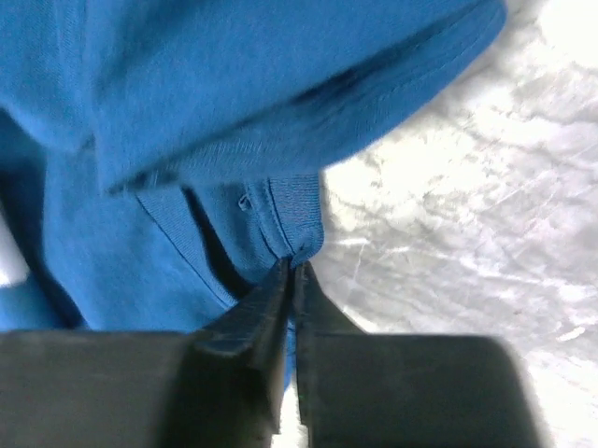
Does point (458, 166) lie beyond 20 centimetres of the camera? Answer: No
What's the distance to point (25, 236) from the camera position? Say it as you would aloud. Answer: Eighteen centimetres
Which is nearer to the camera, would you say: point (340, 340) or point (329, 151)? Answer: Point (340, 340)
Give me the direct distance from point (329, 151) to point (340, 340). Say it as you would aloud. Answer: Nine centimetres
